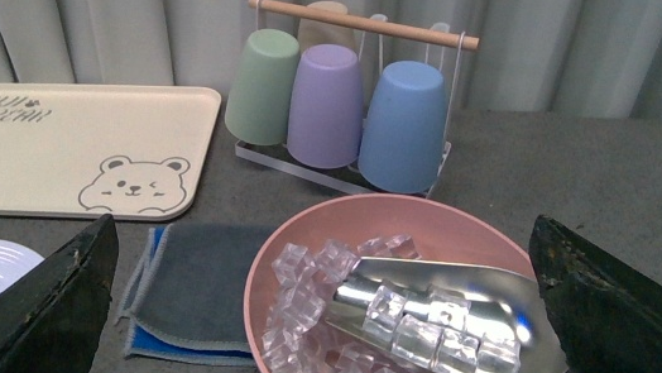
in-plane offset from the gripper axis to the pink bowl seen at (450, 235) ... right: 12.8 centimetres, then down: 20.2 centimetres
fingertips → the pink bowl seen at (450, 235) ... 31.9 centimetres
